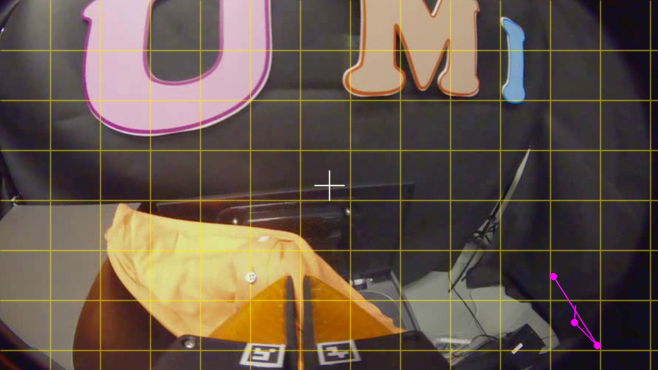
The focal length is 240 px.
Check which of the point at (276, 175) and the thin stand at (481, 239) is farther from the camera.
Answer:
The thin stand at (481, 239)
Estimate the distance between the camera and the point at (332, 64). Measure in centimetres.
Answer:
About 28.9cm
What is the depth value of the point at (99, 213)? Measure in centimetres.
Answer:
About 22.0cm
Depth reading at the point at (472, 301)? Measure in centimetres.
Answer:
About 106.3cm
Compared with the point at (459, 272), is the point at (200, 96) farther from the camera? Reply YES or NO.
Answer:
NO
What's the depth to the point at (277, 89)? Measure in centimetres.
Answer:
About 28.3cm
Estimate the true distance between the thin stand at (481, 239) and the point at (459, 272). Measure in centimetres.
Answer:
About 26.9cm
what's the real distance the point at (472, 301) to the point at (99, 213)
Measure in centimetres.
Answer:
About 160.0cm
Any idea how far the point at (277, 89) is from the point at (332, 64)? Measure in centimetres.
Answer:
About 8.7cm
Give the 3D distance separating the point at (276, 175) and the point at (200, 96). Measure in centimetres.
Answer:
About 16.4cm
